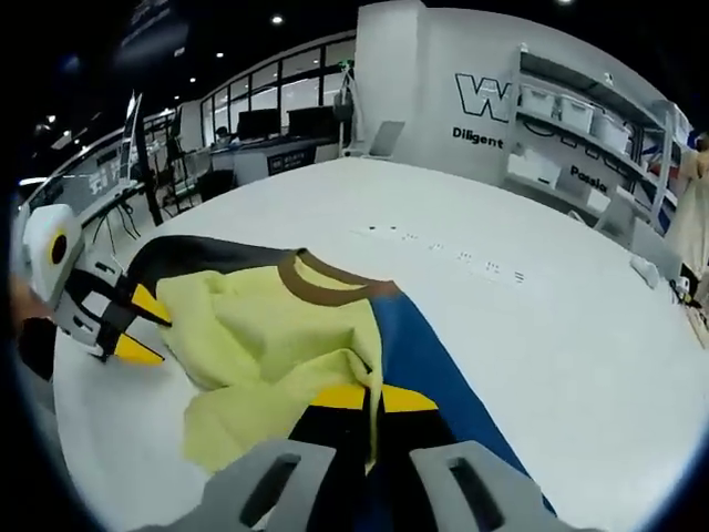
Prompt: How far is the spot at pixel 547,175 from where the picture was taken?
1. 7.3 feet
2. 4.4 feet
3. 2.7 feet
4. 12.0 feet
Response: 2

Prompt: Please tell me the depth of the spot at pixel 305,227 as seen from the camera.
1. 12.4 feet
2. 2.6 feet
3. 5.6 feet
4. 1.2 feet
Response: 4

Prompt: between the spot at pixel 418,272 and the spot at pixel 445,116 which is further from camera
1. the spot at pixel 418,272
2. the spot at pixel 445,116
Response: 2

